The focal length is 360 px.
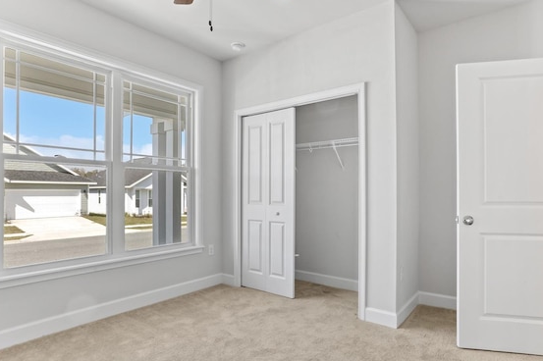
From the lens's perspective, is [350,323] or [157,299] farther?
[157,299]

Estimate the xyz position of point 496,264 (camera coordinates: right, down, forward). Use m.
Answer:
(1.61, 0.60, 2.58)

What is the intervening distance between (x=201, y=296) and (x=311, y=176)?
1.94 metres

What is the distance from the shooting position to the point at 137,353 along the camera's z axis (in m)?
2.58

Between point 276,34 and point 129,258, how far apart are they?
2.70 m

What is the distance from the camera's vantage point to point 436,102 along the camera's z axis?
3597mm

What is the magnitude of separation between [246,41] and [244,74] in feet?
1.49

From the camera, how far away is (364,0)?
10.1 ft

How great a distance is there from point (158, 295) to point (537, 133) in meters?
3.57

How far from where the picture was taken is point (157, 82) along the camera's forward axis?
12.7 feet

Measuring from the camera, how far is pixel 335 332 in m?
2.93

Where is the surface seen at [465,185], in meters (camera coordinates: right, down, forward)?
(1.43, 0.04, 2.63)

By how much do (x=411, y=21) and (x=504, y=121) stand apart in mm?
1449

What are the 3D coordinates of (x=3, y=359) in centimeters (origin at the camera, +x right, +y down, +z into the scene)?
(-180, 120, 250)

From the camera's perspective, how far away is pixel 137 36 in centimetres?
360

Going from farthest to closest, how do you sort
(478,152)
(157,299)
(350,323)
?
(157,299), (350,323), (478,152)

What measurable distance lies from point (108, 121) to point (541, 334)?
387cm

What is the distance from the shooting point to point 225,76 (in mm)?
4508

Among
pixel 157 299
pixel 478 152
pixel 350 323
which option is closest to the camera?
pixel 478 152

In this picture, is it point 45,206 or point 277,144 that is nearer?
point 45,206

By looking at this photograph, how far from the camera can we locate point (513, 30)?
3.18m

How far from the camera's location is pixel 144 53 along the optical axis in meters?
3.66

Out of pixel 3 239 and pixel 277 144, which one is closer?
pixel 3 239
